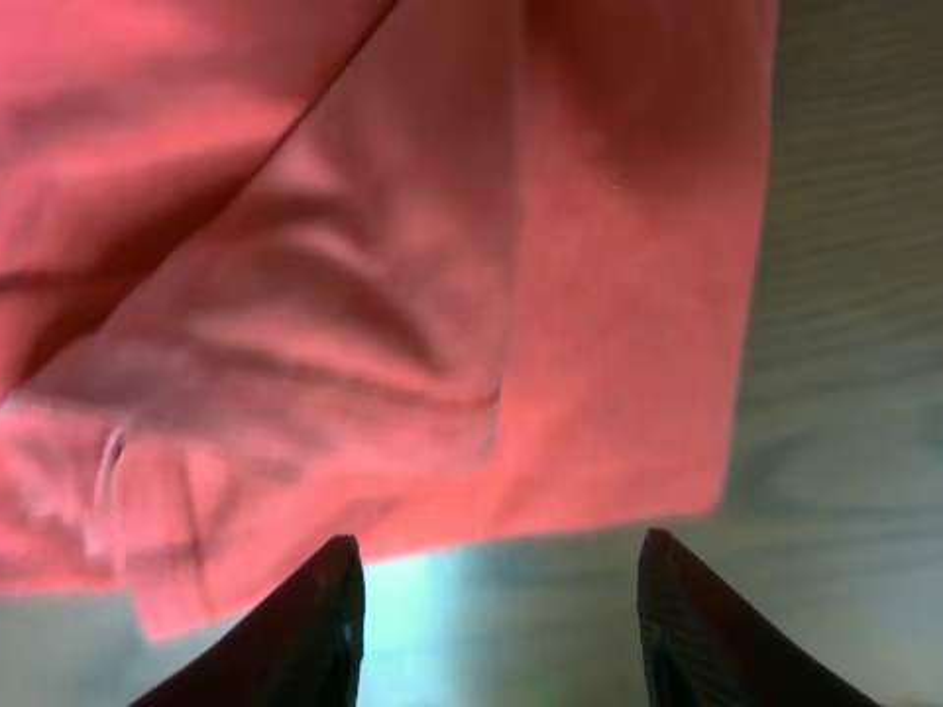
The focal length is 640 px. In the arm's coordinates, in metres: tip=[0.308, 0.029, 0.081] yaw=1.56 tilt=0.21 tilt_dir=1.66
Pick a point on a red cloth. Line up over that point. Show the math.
Red cloth: at (317, 246)
Spot straight below the gripper: (432, 362)
Gap right in the image ≈ -0.026 m
Gap up in the image ≈ 0.032 m
Image right, in the arm's axes = (cos(yaw), sin(yaw)) = (cos(1.56), sin(1.56)) = (0.011, 1.000)
Image up, in the arm's axes = (-sin(yaw), cos(yaw)) = (-1.000, 0.011)
Move = gap right × image right + gap up × image up = -0.026 × (0.011, 1.000) + 0.032 × (-1.000, 0.011) = (-0.032, -0.026) m
Target = tip + move = (0.308, 0.029) + (-0.032, -0.026) = (0.276, 0.003) m
Length of the move = √((-0.032)² + (-0.026)²) = 0.041 m
Lined up to begin with (within 0.02 m)? 0.041 ≥ 0.02, so no
